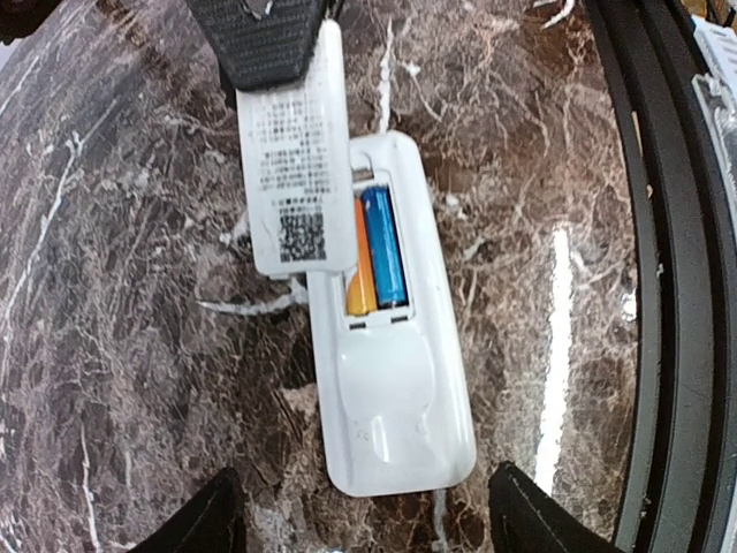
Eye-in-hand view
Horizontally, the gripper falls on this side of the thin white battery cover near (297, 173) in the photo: right
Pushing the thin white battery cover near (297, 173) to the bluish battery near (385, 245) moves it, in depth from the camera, farther
